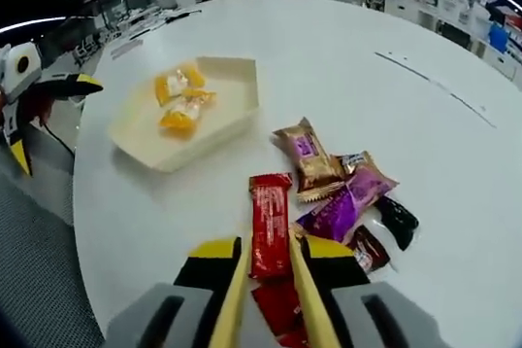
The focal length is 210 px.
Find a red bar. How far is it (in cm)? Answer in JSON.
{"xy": [270, 222], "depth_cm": 13.7}
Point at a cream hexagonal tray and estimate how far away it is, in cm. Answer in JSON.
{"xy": [233, 102], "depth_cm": 24.8}
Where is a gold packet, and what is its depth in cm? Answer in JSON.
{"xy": [306, 156], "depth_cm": 17.0}
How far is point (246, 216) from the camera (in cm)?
15.6
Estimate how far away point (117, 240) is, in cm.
13.8
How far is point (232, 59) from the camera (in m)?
0.276
